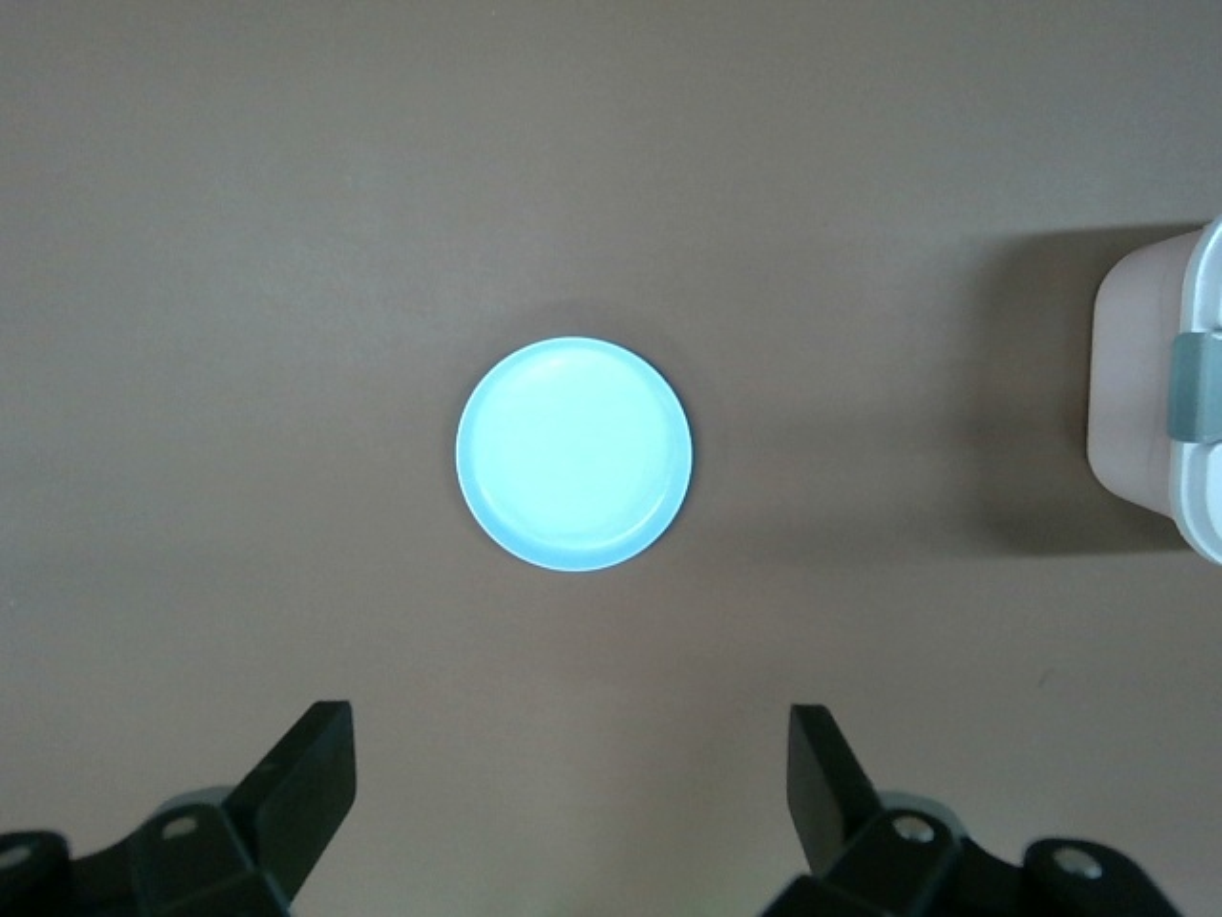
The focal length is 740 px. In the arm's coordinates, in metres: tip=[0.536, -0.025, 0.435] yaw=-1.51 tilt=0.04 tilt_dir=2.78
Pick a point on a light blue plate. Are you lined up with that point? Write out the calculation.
Light blue plate: at (575, 438)
Spot straight below the gripper: (613, 477)
Error right in the image ~ -0.029 m
Error up in the image ~ 0.032 m
Image right, in the arm's axes = (cos(yaw), sin(yaw)) = (cos(-1.51), sin(-1.51)) = (0.061, -0.998)
Image up, in the arm's axes = (-sin(yaw), cos(yaw)) = (0.998, 0.061)
Move = error right * image right + error up * image up = -0.029 * (0.061, -0.998) + 0.032 * (0.998, 0.061) = (0.030, 0.031) m
New position = tip + move = (0.536, -0.025) + (0.030, 0.031) = (0.566, 0.006) m
Length of the move = sqrt(0.030**2 + 0.031**2) = 0.043 m
Lined up (within 0.02 m)? 0.043 >= 0.02, so no
